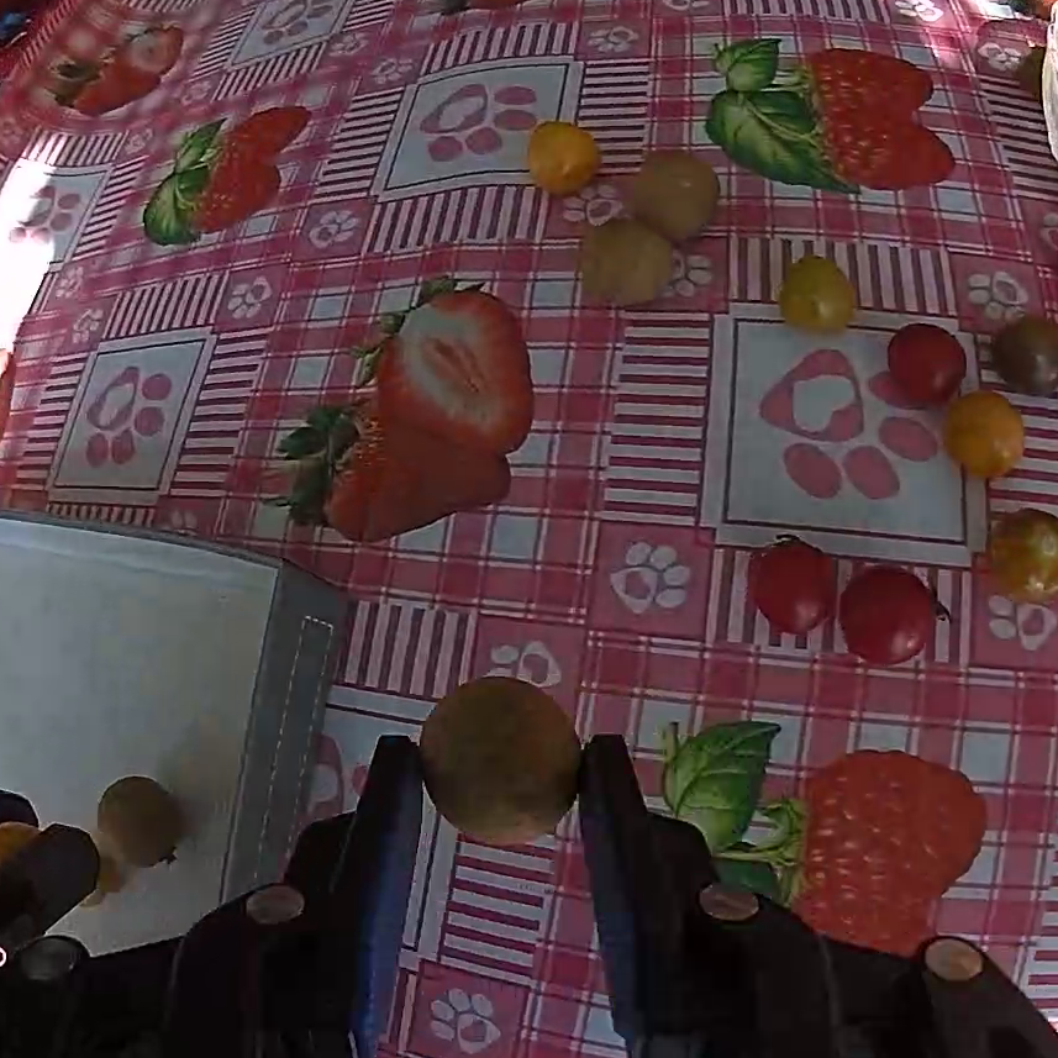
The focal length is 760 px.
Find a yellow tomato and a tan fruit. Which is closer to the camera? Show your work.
Yellow tomato: pixel (812, 298), depth ≈ 17.7 cm
Tan fruit: pixel (498, 743), depth ≈ 11.2 cm
Compare the depths: 11.2 < 17.7
Answer: tan fruit
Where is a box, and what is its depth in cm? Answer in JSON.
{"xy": [52, 654], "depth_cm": 24.5}
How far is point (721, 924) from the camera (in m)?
0.07
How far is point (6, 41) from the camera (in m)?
1.23
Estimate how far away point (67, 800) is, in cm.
22.6
